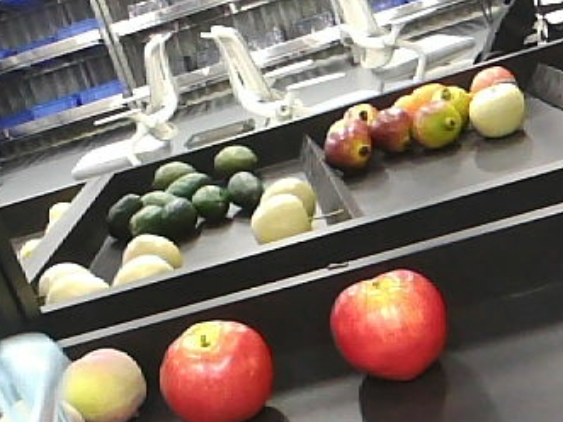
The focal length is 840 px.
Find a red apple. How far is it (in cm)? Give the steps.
Position in the image: (386, 322)
Edges: (338, 346), (444, 310)
Span in the image = √((444 - 338)² + (346 - 310)²) = 112 px
Physical span ≈ 9.4 cm
Depth = focal length · physical span / span in the image = 840 · 9.4 / 112 = 70.5 cm
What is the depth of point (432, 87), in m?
1.470
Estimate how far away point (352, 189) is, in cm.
128.1
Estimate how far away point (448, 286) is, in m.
0.807
